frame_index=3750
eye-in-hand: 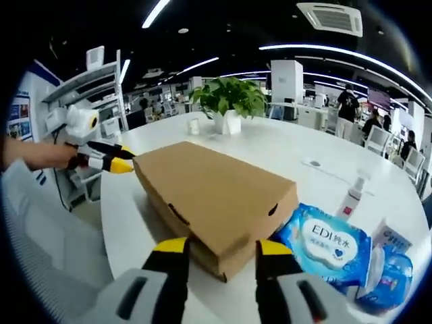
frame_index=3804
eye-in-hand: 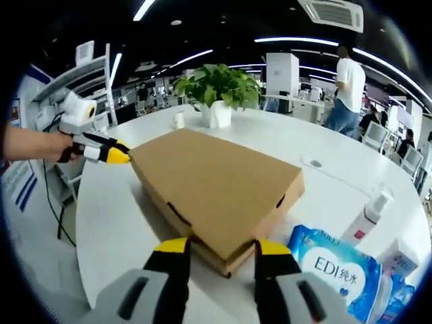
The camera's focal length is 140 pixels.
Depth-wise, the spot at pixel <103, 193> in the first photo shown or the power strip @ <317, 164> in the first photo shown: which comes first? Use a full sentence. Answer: When the spot at pixel <103, 193> in the first photo shown and the power strip @ <317, 164> in the first photo shown are compared by distance to the camera, the closer is the spot at pixel <103, 193> in the first photo shown.
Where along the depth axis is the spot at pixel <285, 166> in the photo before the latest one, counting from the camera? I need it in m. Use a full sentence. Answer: The range from the camera to the spot at pixel <285, 166> in the photo before the latest one is 0.408 m.
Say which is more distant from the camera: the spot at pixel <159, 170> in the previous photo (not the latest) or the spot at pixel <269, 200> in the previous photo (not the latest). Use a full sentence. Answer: Between the spot at pixel <159, 170> in the previous photo (not the latest) and the spot at pixel <269, 200> in the previous photo (not the latest), the more distant from the lens is the spot at pixel <159, 170> in the previous photo (not the latest).
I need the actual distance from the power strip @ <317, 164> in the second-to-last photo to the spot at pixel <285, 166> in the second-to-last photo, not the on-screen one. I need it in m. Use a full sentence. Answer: A string stretched from the power strip @ <317, 164> in the second-to-last photo to the spot at pixel <285, 166> in the second-to-last photo would measure 0.134 m.
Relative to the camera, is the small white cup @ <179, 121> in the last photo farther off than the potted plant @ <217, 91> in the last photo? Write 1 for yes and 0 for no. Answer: 1
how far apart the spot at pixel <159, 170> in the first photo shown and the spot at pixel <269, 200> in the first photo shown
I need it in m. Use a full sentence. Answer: Measured in 3D, the distance from the spot at pixel <159, 170> in the first photo shown to the spot at pixel <269, 200> in the first photo shown is 0.173 m.
